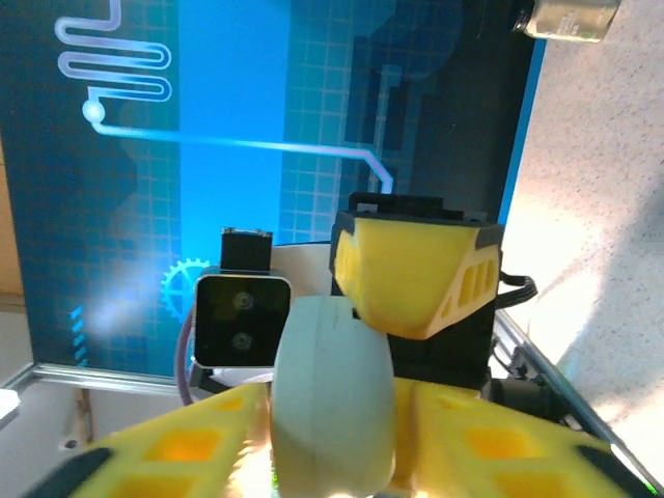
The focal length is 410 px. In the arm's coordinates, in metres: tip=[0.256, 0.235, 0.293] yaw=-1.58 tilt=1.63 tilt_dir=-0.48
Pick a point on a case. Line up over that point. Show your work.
Case: pixel (332, 385)
Where the gripper would land: right of the image
Gap right in the image ≈ 0.008 m (measured in the arm's xy plane; from this camera angle, the point appears left of the landing spot)
Gap up in the image ≈ -0.014 m
Image right, in the arm's axes = (cos(yaw), sin(yaw)) = (cos(-1.58), sin(-1.58)) = (-0.009, -1.000)
Image up, in the arm's axes = (-sin(yaw), cos(yaw)) = (1.000, -0.009)
Move = gap right × image right + gap up × image up = 0.008 × (-0.009, -1.000) + (-0.014) × (1.000, -0.009) = (-0.014, -0.008) m
New position = tip + move = (0.256, 0.235) + (-0.014, -0.008) = (0.242, 0.227) m
Distance to move = √((-0.014)² + (-0.008)²) = 0.016 m
Lined up already (within 0.02 m)? 0.016 < 0.02, so yes
